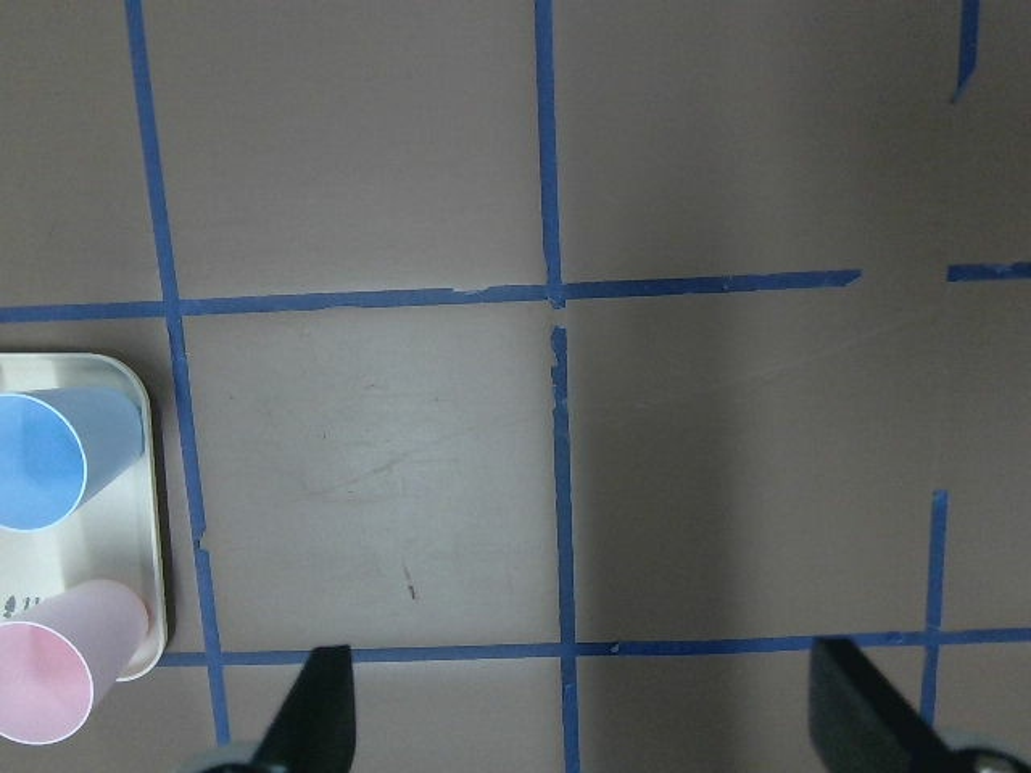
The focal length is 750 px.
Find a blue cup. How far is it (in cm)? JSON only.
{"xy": [91, 430], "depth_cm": 41.2}
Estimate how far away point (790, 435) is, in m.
0.473
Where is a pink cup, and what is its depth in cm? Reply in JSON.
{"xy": [62, 688], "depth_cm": 46.6}
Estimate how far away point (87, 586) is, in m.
0.482
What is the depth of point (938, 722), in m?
0.505
